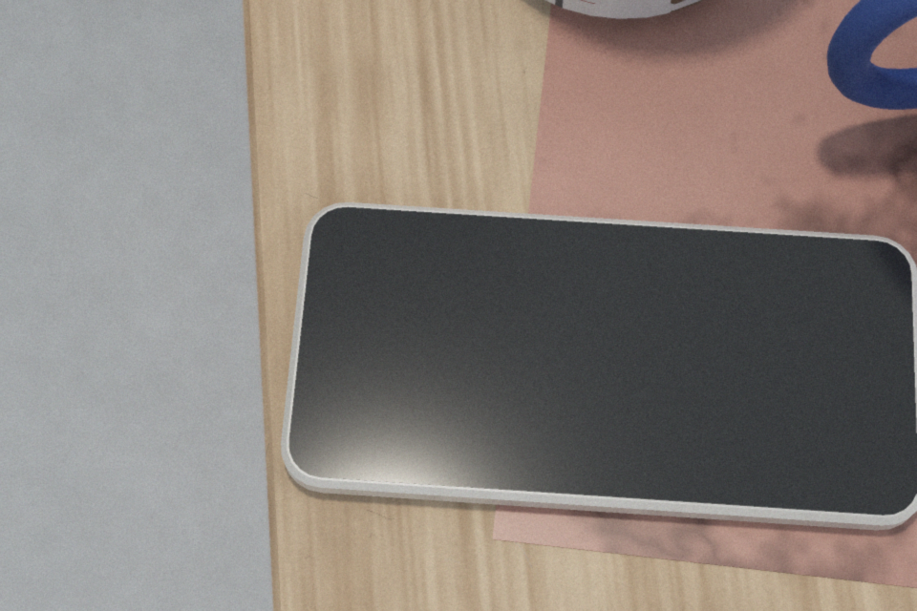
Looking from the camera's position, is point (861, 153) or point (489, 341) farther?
point (861, 153)

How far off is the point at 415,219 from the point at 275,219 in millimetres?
37

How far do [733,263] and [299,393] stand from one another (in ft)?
0.358

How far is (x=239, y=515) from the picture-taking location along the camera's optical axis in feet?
3.606

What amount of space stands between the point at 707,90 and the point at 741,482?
106 mm

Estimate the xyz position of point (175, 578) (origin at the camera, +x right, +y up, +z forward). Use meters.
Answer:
(-0.189, -0.182, 1.084)

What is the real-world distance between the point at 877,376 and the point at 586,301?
71 millimetres

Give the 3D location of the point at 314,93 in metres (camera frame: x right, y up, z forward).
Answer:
(-0.037, 0.055, 0.419)

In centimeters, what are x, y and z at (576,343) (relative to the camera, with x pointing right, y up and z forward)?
(2.8, -0.9, 38.6)

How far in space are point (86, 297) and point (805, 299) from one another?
2.757 ft

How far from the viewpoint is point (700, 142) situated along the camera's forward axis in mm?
413

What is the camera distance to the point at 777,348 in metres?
0.385

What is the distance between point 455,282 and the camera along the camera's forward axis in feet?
1.283

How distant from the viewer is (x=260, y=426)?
1.121m

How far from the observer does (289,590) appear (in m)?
0.374

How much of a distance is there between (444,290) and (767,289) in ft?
0.255

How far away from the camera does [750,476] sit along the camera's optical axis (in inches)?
14.73

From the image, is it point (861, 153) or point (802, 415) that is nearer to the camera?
point (802, 415)

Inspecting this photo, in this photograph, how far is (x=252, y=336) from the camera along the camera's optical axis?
1.144 m

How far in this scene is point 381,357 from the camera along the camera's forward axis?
384 mm
